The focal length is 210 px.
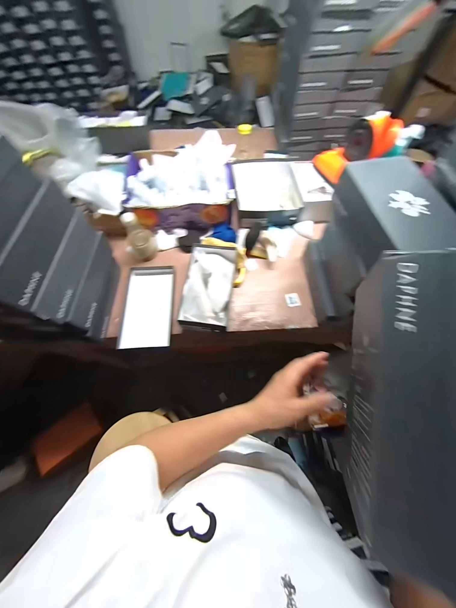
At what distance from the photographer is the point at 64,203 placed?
0.547m

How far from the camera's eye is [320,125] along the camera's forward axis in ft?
3.049

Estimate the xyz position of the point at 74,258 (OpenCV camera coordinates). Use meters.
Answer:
(-0.410, -0.121, 0.564)

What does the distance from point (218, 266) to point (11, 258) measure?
0.489 m

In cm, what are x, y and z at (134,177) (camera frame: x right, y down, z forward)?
(-35.4, -47.7, 79.8)

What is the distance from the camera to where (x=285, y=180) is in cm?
89.2

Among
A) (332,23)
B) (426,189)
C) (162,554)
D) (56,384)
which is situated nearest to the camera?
(162,554)

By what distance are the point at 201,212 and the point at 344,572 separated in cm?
88.4

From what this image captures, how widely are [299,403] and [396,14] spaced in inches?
37.33

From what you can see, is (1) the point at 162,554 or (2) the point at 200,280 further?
(2) the point at 200,280

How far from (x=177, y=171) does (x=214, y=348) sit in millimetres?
762

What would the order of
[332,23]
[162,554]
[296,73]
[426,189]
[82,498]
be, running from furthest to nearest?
[296,73] → [332,23] → [426,189] → [82,498] → [162,554]

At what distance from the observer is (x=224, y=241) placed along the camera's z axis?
827 millimetres

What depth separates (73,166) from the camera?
31.79 inches

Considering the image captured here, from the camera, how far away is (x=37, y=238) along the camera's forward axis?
46.4 cm

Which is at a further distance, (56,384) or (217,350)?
(56,384)

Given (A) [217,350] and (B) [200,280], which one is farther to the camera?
(A) [217,350]

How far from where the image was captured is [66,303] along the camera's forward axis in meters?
0.537

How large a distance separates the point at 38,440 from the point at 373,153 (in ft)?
6.001

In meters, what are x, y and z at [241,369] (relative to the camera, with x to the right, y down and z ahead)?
(0.064, 0.302, 0.972)

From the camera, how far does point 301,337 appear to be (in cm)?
91.6

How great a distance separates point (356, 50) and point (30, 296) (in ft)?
3.959

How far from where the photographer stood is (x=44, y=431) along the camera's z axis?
3.413ft
